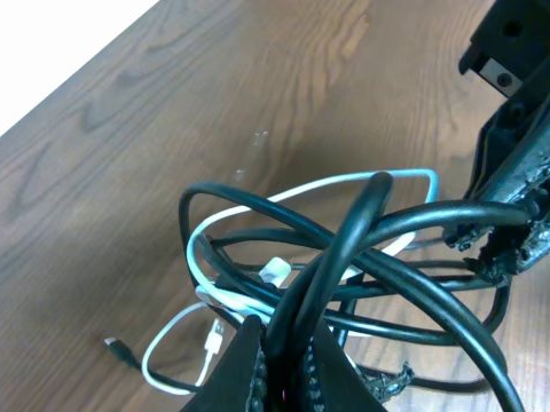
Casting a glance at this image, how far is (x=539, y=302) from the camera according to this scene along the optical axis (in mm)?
360

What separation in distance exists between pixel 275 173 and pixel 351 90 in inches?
7.11

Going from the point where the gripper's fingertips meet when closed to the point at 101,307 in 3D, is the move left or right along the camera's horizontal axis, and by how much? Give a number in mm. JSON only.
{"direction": "left", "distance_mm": 171}

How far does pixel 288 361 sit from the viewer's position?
82 mm

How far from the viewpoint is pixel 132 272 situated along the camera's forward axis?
1.260 ft

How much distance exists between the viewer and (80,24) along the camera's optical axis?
534 millimetres

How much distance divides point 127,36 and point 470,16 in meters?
0.57

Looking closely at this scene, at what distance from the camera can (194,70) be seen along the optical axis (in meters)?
0.55

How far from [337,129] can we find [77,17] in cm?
39.5

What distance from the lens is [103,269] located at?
1.269 feet

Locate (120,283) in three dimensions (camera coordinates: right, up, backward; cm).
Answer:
(-15.4, -7.8, -37.8)

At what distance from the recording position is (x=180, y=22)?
61.4 centimetres

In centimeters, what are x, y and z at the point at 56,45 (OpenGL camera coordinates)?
(-29.6, 21.9, -51.3)

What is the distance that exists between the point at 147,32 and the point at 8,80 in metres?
0.22

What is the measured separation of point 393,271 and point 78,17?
1.958 ft

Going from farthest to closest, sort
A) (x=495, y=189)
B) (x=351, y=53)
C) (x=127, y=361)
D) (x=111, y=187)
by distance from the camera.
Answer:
1. (x=351, y=53)
2. (x=111, y=187)
3. (x=127, y=361)
4. (x=495, y=189)

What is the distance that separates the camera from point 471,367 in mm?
330

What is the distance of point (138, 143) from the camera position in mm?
476

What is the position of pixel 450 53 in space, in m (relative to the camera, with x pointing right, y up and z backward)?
(0.274, 0.239, -0.567)

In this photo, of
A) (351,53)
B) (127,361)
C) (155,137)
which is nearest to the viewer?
(127,361)

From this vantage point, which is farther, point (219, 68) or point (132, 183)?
point (219, 68)

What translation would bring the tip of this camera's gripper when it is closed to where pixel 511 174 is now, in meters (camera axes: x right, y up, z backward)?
(0.055, 0.041, 0.008)

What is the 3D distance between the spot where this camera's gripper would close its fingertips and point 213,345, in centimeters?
27.4

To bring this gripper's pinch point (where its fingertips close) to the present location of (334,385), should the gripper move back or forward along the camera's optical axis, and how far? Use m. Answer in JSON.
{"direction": "back", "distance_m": 0.034}

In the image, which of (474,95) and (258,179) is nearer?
(258,179)

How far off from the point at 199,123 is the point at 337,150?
183mm

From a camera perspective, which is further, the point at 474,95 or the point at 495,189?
the point at 474,95
